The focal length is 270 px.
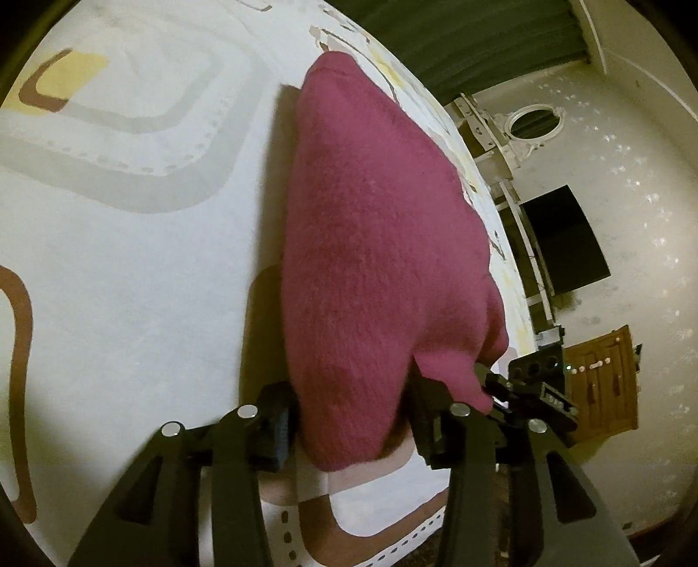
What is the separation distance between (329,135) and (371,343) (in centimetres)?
9.8

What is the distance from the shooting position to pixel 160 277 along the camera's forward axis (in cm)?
8.2

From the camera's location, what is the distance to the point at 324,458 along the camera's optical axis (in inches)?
3.14

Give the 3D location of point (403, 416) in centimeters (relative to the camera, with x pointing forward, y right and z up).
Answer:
(9.7, 2.1, -5.0)

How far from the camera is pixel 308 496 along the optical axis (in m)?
0.092

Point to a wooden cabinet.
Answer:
(602, 383)

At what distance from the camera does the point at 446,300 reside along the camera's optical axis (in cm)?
12.0

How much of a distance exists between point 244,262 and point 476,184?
92.4 centimetres

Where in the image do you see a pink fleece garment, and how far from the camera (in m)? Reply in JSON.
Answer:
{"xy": [379, 244], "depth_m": 0.099}

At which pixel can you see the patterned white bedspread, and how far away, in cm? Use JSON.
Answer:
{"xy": [130, 261], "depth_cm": 7.3}

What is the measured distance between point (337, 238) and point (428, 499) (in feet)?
0.628

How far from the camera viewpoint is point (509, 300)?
567mm

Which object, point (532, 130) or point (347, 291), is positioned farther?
point (532, 130)

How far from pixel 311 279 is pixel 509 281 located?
718 millimetres

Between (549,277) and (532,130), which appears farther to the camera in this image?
(532,130)

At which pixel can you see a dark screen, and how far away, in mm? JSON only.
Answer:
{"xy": [562, 240], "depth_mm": 1458}

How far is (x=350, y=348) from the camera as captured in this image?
8.7 centimetres

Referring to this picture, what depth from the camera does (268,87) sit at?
0.536 ft

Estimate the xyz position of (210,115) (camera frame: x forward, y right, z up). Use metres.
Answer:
(0.117, -0.083, 0.104)

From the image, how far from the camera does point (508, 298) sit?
54.8cm

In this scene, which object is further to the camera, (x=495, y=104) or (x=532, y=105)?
(x=495, y=104)
